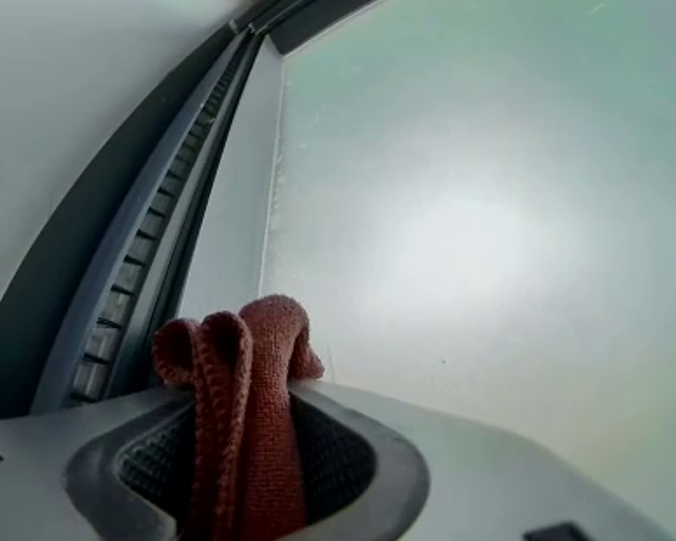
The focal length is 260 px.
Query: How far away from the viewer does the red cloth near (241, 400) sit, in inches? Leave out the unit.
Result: 2.9
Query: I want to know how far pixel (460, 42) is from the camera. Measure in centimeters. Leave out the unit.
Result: 19.8
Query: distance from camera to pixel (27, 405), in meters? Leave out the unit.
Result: 0.050
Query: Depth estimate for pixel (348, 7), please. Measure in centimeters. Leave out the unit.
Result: 33.6
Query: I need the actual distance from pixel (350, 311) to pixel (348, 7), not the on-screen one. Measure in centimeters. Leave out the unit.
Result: 50.2
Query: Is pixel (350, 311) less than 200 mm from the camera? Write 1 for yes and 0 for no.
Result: 1
